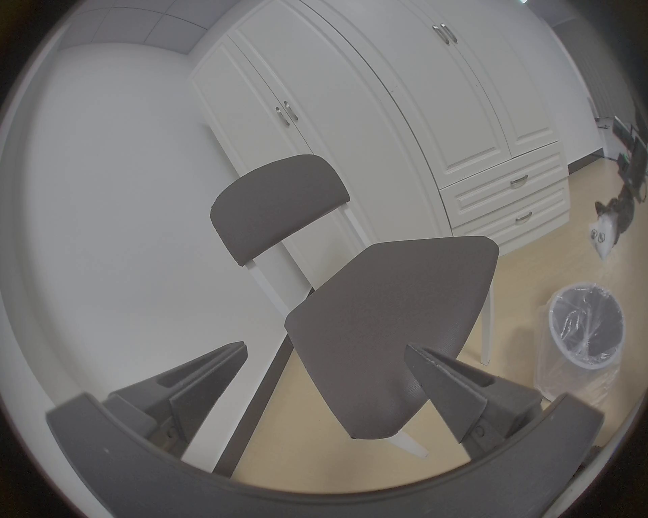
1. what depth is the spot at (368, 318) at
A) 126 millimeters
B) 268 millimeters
B
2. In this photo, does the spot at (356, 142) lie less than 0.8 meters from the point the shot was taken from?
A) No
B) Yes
B
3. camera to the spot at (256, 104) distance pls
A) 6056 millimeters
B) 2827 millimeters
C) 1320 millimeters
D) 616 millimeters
D
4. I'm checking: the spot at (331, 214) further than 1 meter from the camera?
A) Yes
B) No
B
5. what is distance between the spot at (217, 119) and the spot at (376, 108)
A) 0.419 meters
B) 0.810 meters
B
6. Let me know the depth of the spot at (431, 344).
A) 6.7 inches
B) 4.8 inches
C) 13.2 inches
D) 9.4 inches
A
